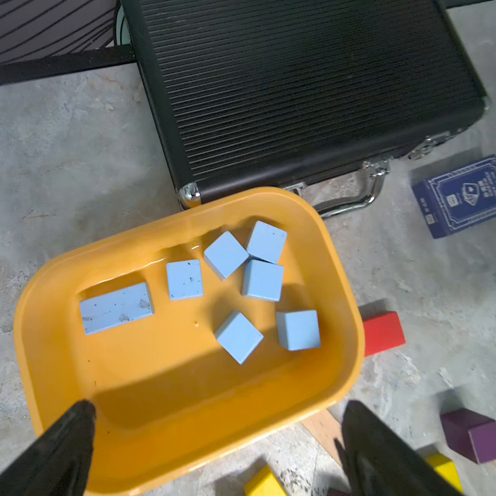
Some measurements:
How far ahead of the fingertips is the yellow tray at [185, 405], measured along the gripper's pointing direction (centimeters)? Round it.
11

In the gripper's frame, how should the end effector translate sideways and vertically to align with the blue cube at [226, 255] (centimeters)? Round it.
right 1, down 3

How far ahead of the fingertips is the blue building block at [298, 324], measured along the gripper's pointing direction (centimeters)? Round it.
13

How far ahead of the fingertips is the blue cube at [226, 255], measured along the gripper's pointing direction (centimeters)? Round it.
16

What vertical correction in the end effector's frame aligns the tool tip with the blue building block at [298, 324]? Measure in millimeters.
down 76

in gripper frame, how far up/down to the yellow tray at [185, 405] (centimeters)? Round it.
down 14

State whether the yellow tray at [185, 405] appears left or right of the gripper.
left

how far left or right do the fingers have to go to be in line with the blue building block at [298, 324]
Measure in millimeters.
right 71

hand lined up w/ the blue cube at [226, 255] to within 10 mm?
no

